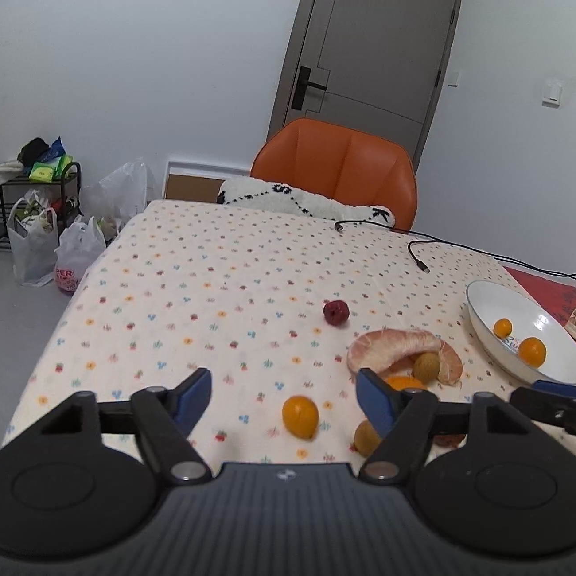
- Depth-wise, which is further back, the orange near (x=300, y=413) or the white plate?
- The white plate
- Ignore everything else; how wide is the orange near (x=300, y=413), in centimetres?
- 2.3 centimetres
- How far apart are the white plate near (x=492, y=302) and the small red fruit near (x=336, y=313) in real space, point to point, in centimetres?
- 25.7 centimetres
